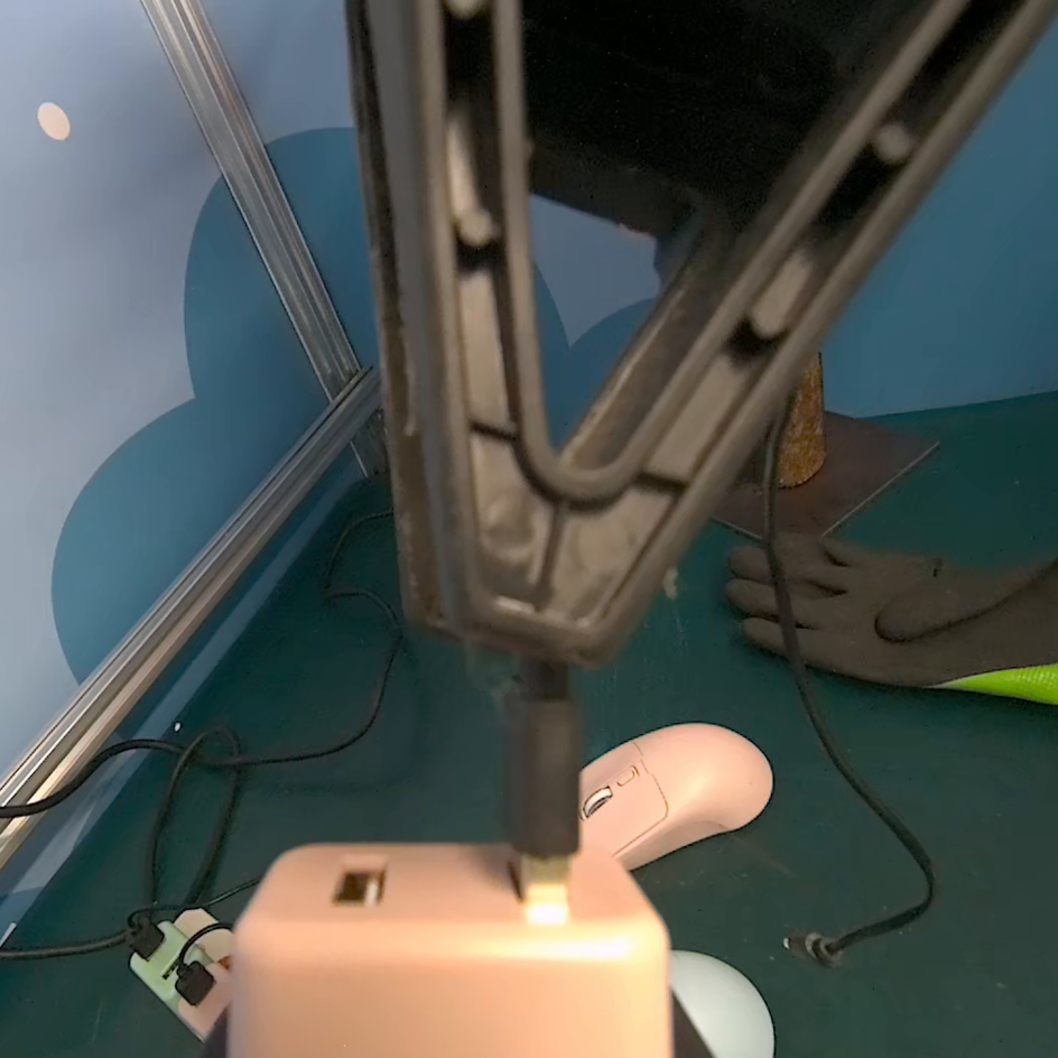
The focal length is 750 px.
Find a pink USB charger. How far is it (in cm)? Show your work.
Pixel: (453, 1018)
Edge pixels: (228, 1009), (671, 1009)
Size in the image = 671 − 228 = 443 px
Physical size ≈ 4.0 cm
Depth = focal length × physical size / size in the image = 750 × 4.0 / 443 = 6.8 cm
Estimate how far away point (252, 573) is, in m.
0.694
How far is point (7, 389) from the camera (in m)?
0.520
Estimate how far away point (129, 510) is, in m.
0.598
